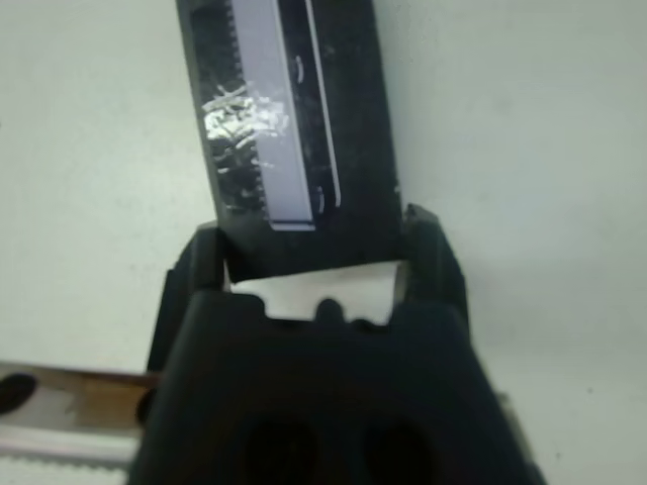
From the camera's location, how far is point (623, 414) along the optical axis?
115 mm

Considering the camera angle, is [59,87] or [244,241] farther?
[59,87]

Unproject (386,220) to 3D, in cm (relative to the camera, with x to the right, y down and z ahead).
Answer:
(2.5, -0.7, 9.4)

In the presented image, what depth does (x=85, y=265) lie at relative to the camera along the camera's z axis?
0.138 meters

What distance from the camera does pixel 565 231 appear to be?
0.377ft

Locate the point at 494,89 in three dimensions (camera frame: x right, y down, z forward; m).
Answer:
(0.074, -0.061, 0.116)

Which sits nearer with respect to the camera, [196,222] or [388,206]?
[388,206]

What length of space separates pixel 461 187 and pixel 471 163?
0.010 metres

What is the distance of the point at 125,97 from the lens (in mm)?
133

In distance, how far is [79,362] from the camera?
14.0 cm

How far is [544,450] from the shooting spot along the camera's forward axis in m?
0.119

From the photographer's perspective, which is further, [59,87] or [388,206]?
[59,87]

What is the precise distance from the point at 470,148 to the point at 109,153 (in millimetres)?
155

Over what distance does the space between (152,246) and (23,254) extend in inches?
2.64

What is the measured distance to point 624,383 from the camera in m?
0.114

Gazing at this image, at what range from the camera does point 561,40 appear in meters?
0.113

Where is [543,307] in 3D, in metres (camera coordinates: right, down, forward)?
(0.094, 0.025, 0.117)

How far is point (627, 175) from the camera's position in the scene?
0.111m

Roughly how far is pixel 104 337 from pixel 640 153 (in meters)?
0.239

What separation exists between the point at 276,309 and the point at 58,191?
11.6 cm

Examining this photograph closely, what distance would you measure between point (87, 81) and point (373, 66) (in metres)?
0.130
